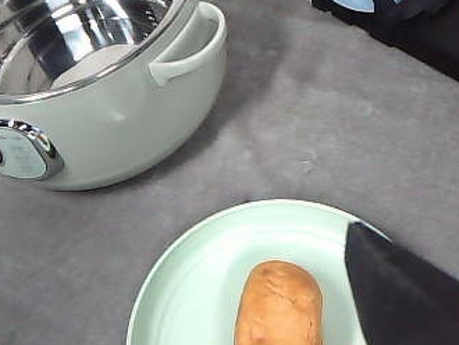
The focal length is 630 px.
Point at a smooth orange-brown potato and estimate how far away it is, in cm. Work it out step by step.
Location: (277, 335)
Edge pixels: (234, 335), (321, 335)
Span in pixels = 321 − 234 = 87 px
Physical span ≈ 5.1 cm
Depth = focal length × physical span ÷ span in pixels = 630 × 5.1 ÷ 87 = 36.9 cm
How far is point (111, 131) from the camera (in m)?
0.470
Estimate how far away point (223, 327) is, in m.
0.429
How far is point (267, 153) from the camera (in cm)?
52.1
